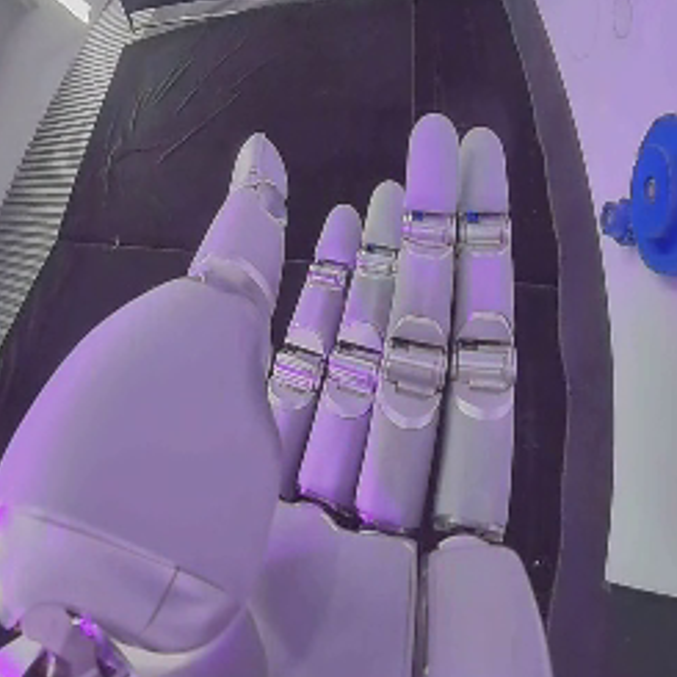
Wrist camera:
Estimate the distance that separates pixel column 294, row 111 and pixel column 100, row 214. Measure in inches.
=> 25.6 inches
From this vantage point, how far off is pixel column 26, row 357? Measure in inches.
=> 32.6 inches
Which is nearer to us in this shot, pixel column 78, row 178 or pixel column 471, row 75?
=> Pixel column 471, row 75
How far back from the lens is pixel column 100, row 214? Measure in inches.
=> 37.9 inches
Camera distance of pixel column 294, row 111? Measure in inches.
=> 36.3 inches
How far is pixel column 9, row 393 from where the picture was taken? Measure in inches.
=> 30.9 inches
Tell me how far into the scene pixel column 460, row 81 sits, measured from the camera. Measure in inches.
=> 34.1 inches
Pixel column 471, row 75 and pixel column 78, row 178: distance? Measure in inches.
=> 50.3 inches
